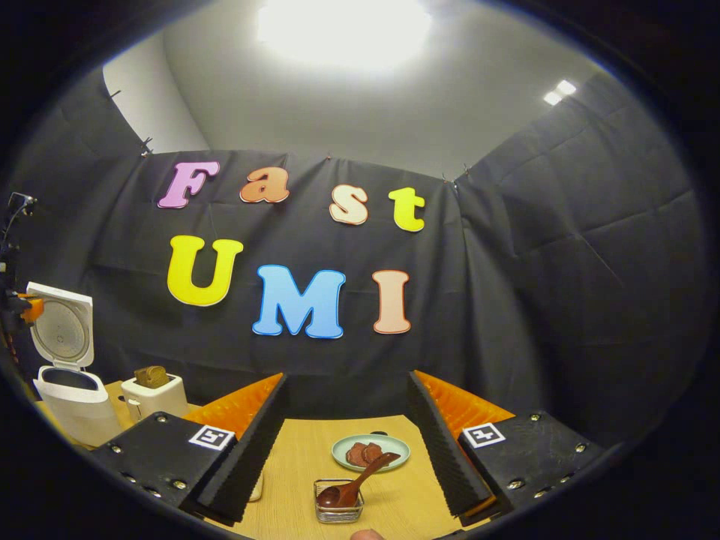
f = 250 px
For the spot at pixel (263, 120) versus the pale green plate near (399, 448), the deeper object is the spot at pixel (263, 120).
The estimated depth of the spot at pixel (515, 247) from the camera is 83.3 centimeters.
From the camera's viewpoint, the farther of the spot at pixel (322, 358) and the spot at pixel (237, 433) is the spot at pixel (322, 358).
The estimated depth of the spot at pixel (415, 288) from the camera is 103.7 centimeters.
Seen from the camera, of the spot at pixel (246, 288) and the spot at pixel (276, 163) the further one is the spot at pixel (276, 163).
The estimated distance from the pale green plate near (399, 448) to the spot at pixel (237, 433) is 61.7 centimeters.
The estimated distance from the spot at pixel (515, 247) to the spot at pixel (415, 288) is 48.6 centimeters.
